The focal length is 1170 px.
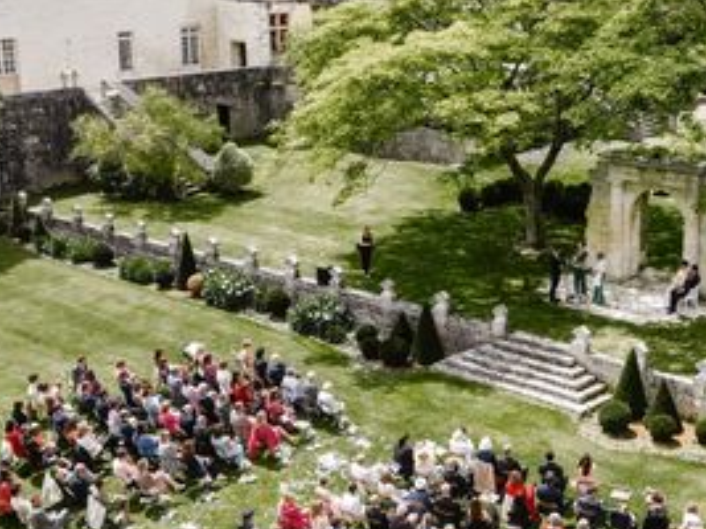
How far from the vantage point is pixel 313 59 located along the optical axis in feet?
126

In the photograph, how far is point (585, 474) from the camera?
21.6m

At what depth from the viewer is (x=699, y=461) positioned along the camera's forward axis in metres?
24.5

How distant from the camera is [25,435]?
25587 mm

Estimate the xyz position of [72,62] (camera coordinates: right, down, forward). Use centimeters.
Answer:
(-1242, -904, 5384)

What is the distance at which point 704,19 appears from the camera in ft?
99.3

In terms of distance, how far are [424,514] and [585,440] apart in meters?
6.42

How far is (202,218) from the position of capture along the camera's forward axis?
144 feet

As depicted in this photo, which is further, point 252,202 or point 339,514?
point 252,202

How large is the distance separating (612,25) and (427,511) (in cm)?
1588

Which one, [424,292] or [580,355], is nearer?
[580,355]

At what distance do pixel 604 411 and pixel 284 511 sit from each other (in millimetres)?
8399

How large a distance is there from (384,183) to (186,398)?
23.1 meters

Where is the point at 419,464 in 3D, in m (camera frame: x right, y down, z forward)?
(1.29, 3.86, 22.64)

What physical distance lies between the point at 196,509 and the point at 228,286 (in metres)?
11.7

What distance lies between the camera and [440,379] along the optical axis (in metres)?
29.3

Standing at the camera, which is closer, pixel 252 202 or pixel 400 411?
pixel 400 411

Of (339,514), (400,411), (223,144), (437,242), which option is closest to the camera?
(339,514)

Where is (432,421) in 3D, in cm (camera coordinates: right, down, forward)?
(184, 362, 2688)

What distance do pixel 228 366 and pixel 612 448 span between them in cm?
1040

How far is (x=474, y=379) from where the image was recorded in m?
29.3

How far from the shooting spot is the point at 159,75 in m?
56.6

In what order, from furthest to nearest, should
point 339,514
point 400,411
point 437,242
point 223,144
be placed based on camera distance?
point 223,144
point 437,242
point 400,411
point 339,514
